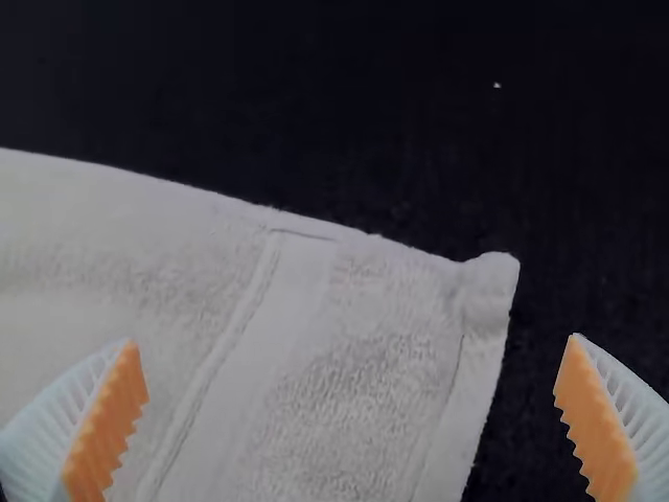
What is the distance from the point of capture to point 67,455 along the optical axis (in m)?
0.085

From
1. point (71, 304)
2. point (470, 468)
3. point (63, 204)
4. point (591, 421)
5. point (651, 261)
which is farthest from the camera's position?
point (63, 204)

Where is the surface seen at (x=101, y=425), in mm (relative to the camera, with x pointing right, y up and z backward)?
(-46, -31, -98)

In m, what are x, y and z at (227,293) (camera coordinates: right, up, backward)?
(-0.037, -0.010, -0.186)

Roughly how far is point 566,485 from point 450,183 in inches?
4.32

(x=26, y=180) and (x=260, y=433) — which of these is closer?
(x=260, y=433)

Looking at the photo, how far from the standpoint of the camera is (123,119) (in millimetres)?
244

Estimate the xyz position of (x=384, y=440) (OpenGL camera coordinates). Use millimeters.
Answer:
(12, -50, -155)

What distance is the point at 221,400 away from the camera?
0.551 feet

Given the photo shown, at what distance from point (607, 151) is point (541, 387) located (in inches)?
3.82

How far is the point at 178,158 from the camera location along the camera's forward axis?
0.224 meters

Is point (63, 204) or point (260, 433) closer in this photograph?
point (260, 433)

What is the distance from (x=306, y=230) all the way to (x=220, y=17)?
0.500 feet

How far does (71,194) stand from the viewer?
225 mm

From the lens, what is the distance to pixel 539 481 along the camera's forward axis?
0.466 feet

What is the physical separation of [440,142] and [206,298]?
10.0 centimetres

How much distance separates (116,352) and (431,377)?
8.8 centimetres

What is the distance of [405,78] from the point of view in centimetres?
22.7

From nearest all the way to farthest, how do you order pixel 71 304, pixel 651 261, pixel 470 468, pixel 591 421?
pixel 591 421, pixel 470 468, pixel 651 261, pixel 71 304

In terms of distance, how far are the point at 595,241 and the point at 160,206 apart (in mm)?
158

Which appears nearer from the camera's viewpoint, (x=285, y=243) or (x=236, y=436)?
(x=236, y=436)

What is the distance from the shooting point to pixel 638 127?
198 mm

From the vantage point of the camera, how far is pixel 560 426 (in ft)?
0.489
